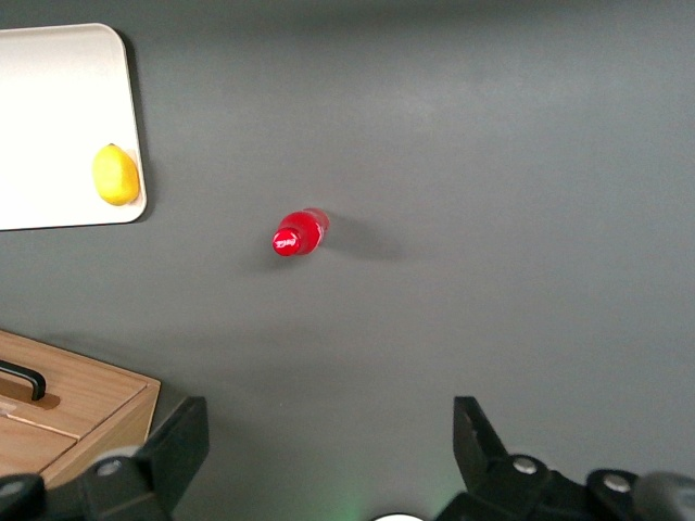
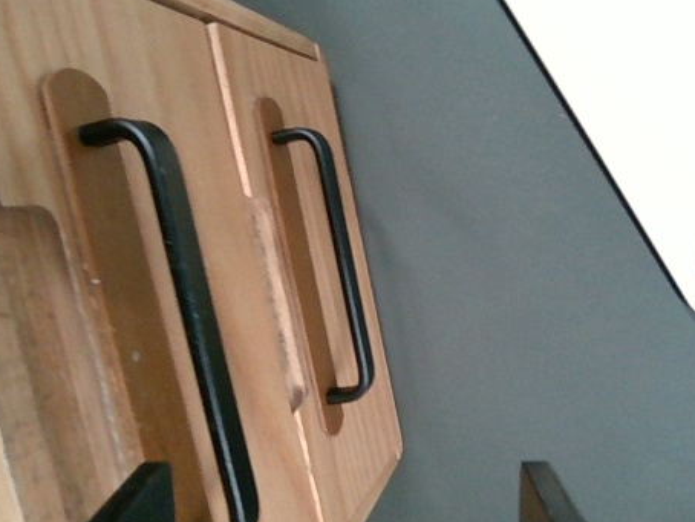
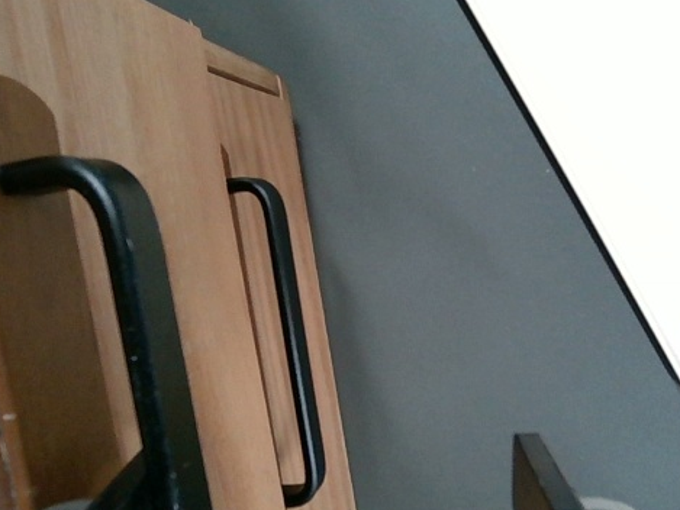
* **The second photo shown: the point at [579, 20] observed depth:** 39.6 cm
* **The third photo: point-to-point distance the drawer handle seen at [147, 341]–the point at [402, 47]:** 30.8 cm
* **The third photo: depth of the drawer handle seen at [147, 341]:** 12.1 cm
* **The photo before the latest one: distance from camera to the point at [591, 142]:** 41.1 cm
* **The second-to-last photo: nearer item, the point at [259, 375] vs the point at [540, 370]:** The point at [259, 375]
